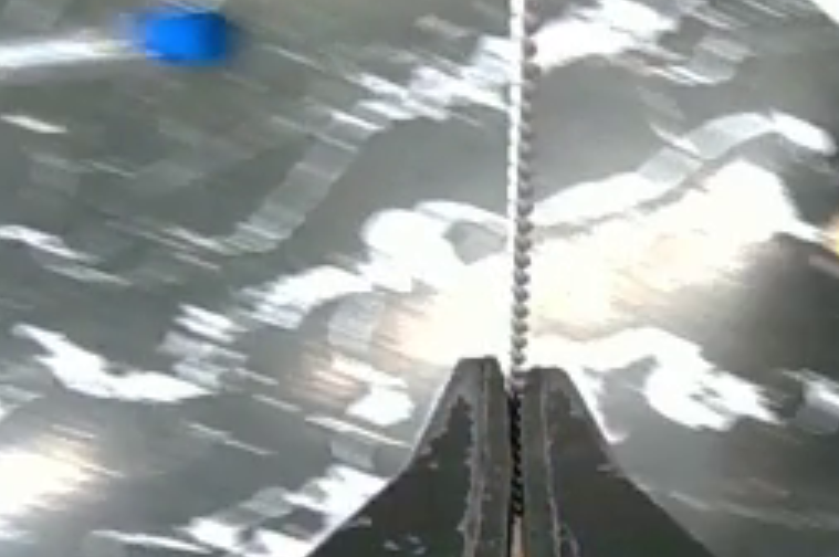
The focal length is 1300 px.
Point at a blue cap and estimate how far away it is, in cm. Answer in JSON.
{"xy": [190, 38], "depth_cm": 30.2}
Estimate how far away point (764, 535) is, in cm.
28.3
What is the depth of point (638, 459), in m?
0.290
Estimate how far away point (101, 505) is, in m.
0.333
